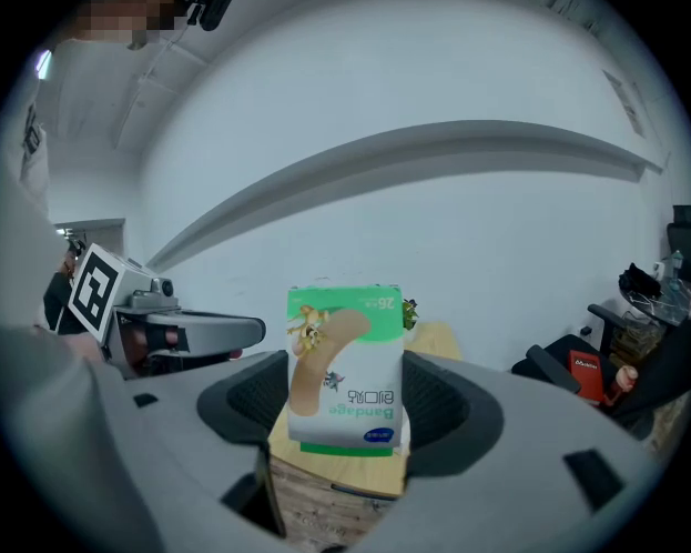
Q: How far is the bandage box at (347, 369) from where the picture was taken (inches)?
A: roughly 3.3 inches
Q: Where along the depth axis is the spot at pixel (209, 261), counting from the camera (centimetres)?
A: roughly 101.3 centimetres
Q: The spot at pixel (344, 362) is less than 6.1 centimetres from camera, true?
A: no
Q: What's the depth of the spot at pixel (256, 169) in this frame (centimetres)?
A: roughly 59.9 centimetres
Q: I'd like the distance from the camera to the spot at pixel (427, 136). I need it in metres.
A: roughly 0.481 metres
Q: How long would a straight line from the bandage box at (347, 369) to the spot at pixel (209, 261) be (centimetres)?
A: roughly 136.6 centimetres
